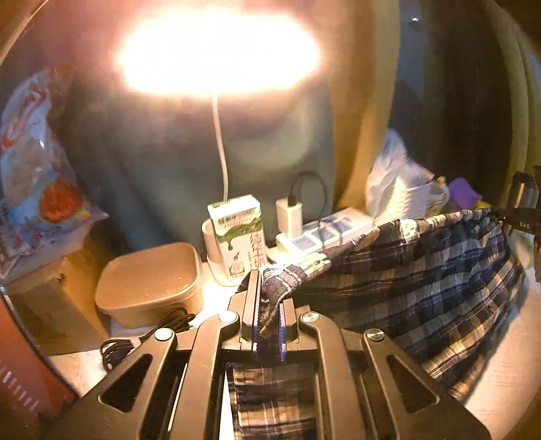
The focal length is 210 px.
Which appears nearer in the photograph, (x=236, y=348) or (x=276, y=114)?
(x=236, y=348)

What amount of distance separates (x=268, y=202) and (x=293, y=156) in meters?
0.087

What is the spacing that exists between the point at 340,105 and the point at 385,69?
0.107 m

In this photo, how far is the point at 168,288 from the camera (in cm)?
22.8

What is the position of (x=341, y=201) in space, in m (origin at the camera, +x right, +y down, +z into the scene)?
(0.151, -0.044, 0.407)

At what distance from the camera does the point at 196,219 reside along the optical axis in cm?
31.0

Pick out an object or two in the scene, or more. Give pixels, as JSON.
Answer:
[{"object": "white desk", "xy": [500, 372]}, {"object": "plaid pants", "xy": [422, 270]}]

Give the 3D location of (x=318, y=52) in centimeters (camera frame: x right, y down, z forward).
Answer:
(6.2, -20.5, 18.1)

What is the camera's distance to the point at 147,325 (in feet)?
0.716

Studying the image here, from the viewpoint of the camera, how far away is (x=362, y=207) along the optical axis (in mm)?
399

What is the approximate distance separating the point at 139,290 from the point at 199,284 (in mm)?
84

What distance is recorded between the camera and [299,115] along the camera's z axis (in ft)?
0.773

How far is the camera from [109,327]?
20.4 cm

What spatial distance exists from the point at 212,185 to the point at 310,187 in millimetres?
154

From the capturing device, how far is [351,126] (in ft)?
0.955

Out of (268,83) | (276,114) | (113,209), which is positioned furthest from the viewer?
(113,209)

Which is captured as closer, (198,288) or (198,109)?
(198,109)

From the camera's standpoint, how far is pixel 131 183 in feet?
0.817
